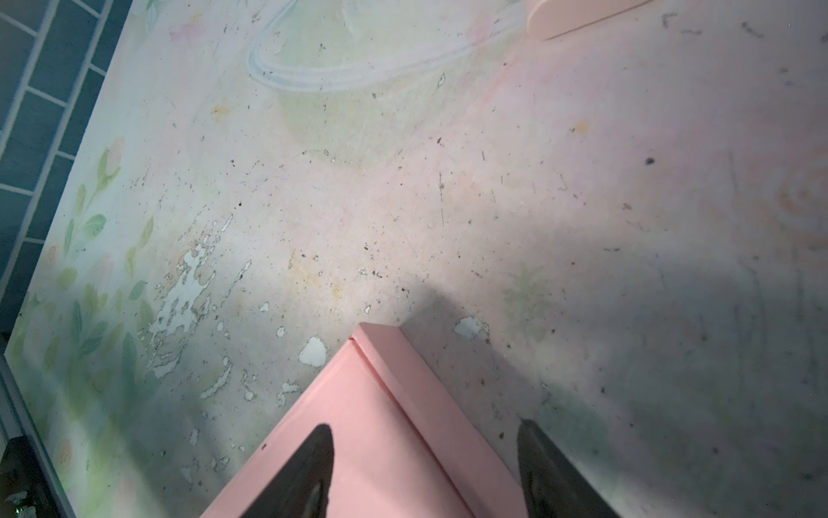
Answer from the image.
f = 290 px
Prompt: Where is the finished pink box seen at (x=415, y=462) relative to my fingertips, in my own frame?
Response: Go 0.1 cm to the left, 2.2 cm down and 0.7 cm forward.

